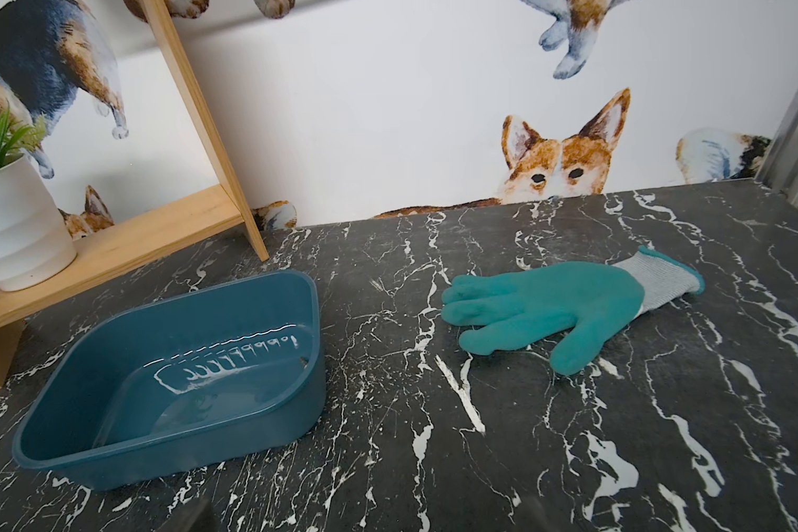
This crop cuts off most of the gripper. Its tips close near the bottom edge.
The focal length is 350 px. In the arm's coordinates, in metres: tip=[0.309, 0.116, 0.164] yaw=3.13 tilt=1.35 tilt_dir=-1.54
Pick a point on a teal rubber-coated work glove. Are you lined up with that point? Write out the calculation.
Teal rubber-coated work glove: at (583, 297)
Going straight down, the gripper lands: below the picture
Error right in the picture ~ 0.172 m
Error up in the picture ~ 0.216 m
Picture right, in the arm's axes = (cos(yaw), sin(yaw)) = (cos(3.13), sin(3.13)) = (-1.000, 0.012)
Picture up, in the arm's axes = (-sin(yaw), cos(yaw)) = (-0.012, -1.000)
Move = error right * picture right + error up * picture up = 0.172 * (-1.000, 0.012) + 0.216 * (-0.012, -1.000) = (-0.175, -0.214) m
Target = tip + move = (0.309, 0.116) + (-0.175, -0.214) = (0.134, -0.098) m
Distance to move = sqrt((-0.175)**2 + (-0.214)**2) = 0.276 m
Lined up (within 0.02 m)? 0.276 >= 0.02, so no
